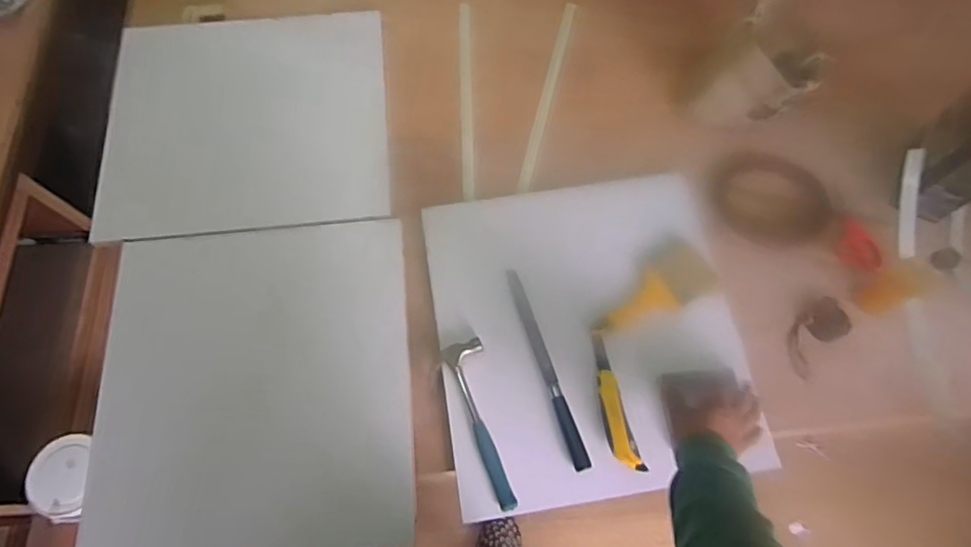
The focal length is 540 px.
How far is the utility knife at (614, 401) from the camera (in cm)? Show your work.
Edge pixels: (593, 332), (642, 472)
Real size parallel to the image plane ≈ 22.1 cm
Size in the image = √((642 − 593)² + (472 − 332)²) = 148 px
Depth = focal length × real size ÷ size in the image = 540 × 22.1 ÷ 148 = 80.6 cm
